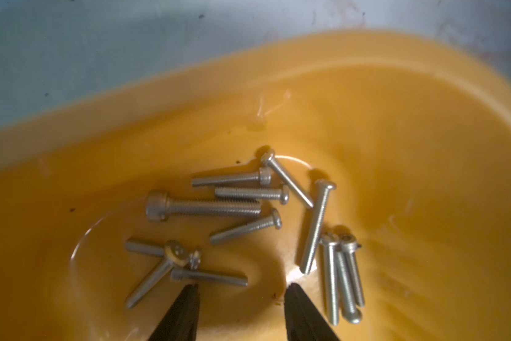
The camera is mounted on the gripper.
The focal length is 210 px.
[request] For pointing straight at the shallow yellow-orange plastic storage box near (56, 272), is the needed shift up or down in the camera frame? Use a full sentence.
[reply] For the fingers to point right at the shallow yellow-orange plastic storage box, the wrist-cam view says move up.
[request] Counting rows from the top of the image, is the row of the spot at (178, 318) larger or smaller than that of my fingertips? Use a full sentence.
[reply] The row number is larger for the spot at (178, 318).
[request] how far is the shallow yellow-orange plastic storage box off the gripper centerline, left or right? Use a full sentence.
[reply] Seen from the wrist camera, the shallow yellow-orange plastic storage box is offset from the fingertips by 7.8 centimetres left.
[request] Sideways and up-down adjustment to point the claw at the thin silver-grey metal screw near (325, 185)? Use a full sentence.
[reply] Lining the jaws up with the thin silver-grey metal screw near (325, 185) requires a translation of 3.7 centimetres right and 4.0 centimetres up.
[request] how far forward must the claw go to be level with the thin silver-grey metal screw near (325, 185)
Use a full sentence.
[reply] Only counting the approach direction, the thin silver-grey metal screw near (325, 185) is forward of the fingertip plane by 1.7 centimetres.
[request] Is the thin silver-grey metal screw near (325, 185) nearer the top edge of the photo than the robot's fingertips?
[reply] Yes.
